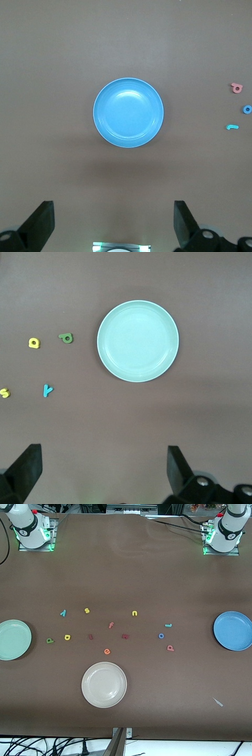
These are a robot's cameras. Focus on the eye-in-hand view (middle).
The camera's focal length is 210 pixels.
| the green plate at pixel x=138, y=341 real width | 20 cm. |
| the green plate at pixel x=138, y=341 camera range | 54 cm. |
